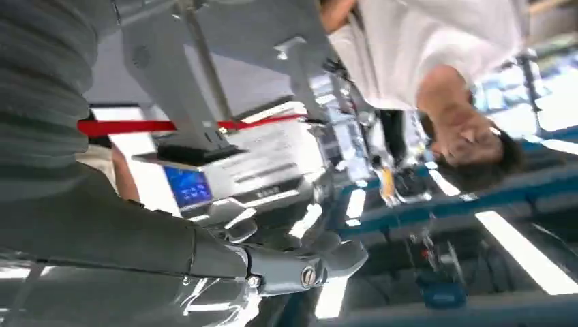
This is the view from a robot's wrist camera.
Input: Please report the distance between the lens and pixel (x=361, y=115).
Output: Around 66.9 in.
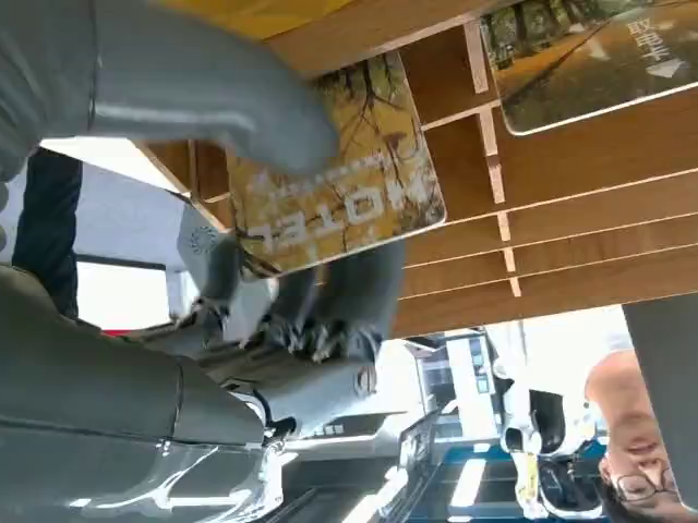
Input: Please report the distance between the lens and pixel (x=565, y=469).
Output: Around 74.8 in.
